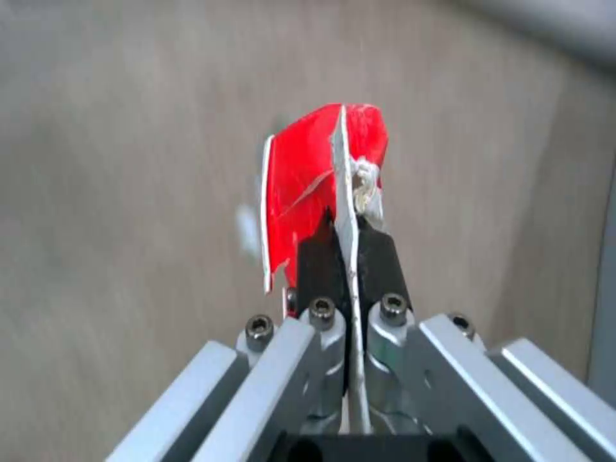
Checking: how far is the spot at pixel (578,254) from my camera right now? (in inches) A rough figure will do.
21 in
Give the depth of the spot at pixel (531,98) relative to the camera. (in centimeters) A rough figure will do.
76 cm
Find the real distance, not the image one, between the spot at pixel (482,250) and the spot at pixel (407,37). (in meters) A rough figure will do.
0.54 m
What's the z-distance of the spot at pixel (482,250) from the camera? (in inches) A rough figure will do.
20 in
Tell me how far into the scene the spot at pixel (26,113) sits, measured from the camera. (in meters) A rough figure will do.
0.54 m
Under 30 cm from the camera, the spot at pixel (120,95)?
no
